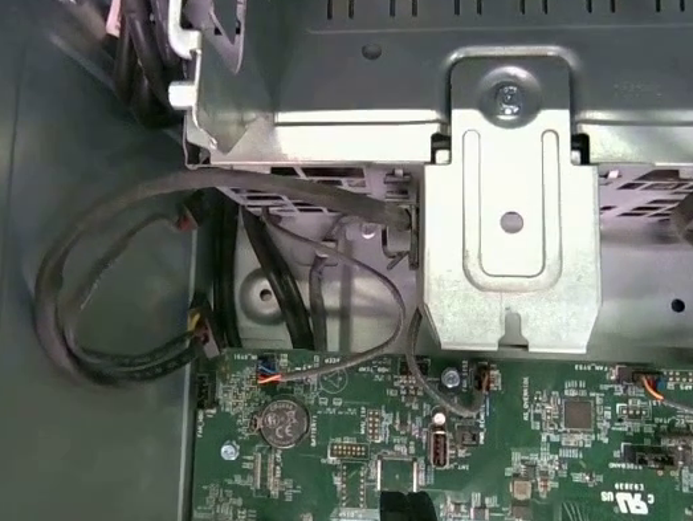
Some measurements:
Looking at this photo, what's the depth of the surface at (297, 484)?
22.3 cm
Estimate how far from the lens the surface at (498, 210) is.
14.6 cm
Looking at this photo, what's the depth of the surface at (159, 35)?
13.7 cm
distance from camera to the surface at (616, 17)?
14.7 cm
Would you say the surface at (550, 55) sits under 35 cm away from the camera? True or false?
True
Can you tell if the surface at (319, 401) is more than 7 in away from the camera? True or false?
True
